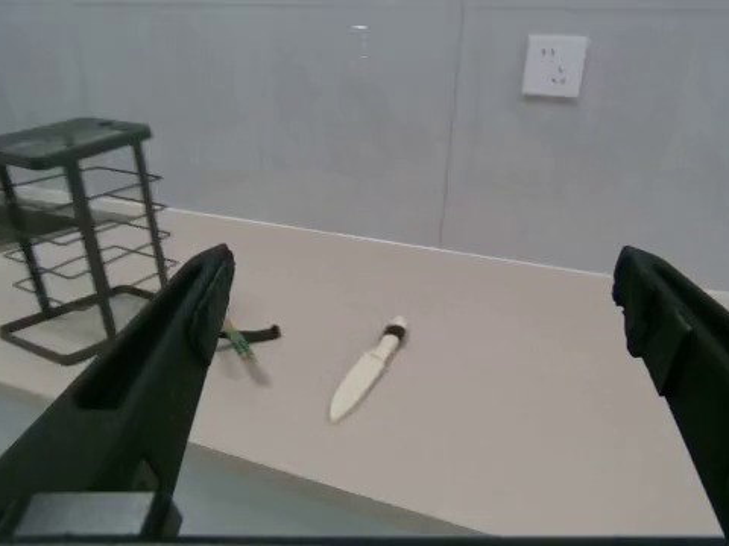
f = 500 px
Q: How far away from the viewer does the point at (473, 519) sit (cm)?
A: The point at (473, 519) sits about 35.5 centimeters away.
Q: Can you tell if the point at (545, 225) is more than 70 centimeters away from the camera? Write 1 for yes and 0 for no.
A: 1
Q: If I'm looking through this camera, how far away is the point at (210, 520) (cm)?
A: Looks like 45.4 centimeters.
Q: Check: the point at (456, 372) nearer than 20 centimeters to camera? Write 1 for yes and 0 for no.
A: 0
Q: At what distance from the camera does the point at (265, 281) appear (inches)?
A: The camera is 25.1 inches from the point at (265, 281).
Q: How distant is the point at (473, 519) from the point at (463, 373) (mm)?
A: My estimate is 144 millimeters.
